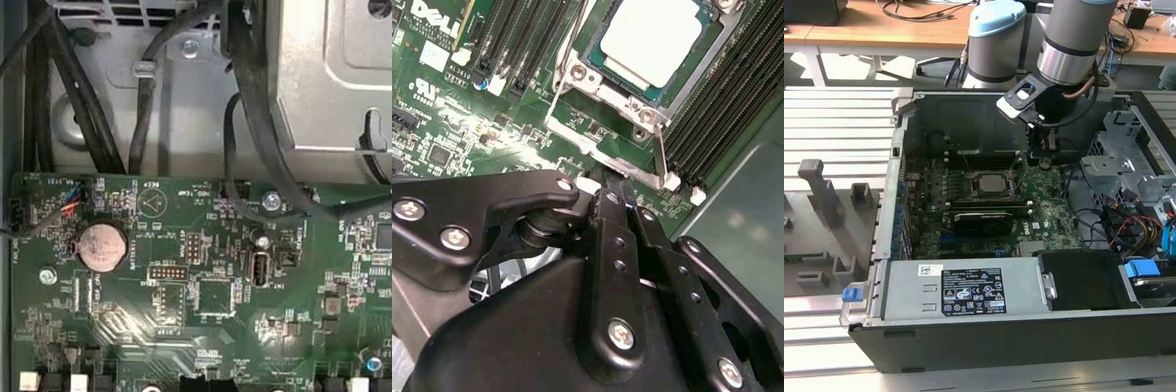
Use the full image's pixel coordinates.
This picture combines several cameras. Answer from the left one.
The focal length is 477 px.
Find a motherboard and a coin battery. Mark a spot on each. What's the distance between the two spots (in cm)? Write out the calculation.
Motherboard: at (158, 325), depth: about 20.9 cm
Coin battery: at (98, 244), depth: about 19.9 cm
Offset across the image: about 4.3 cm
Depth offset = 20.9 - 19.9 = 1.0 cm
Distance = sqrt(offset across the image^2 + depth offset^2) = sqrt(4.3^2 + 1.0^2) = 4.4 cm
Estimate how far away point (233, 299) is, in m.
0.21
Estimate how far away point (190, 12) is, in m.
0.17
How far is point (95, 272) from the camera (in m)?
0.21
